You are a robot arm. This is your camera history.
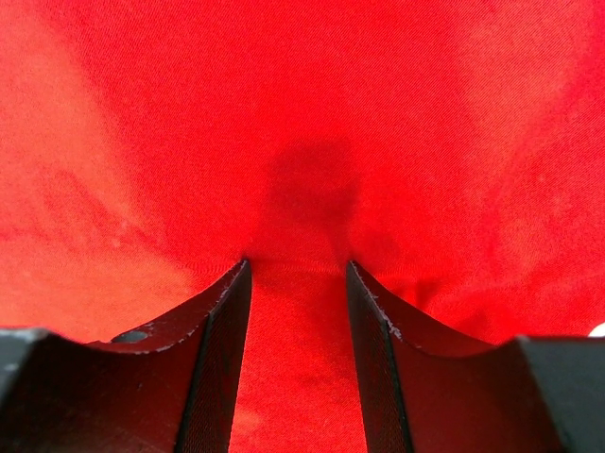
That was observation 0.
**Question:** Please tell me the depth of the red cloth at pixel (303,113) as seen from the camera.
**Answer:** 132 mm

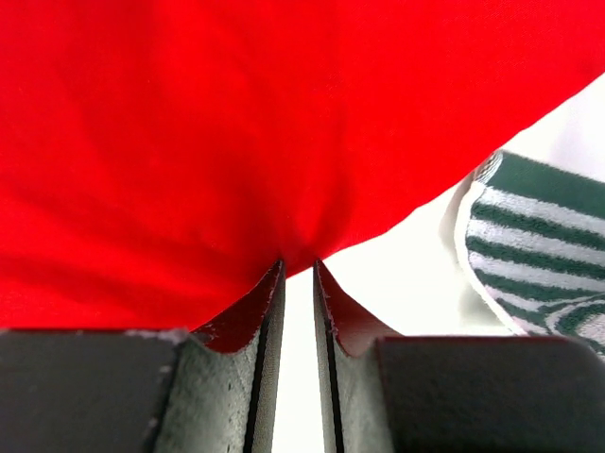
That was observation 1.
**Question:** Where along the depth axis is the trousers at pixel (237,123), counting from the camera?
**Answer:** 122 mm

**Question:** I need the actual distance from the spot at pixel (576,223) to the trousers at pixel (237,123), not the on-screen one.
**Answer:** 171 mm

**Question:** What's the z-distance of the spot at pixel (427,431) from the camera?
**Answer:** 29 mm

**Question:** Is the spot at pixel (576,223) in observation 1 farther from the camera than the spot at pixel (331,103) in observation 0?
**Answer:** Yep

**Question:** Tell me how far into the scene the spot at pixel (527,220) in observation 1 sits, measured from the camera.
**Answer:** 170 mm

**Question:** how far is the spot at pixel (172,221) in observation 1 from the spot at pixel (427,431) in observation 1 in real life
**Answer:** 117 mm

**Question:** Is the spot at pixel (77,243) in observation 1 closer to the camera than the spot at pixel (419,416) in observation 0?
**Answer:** Nope

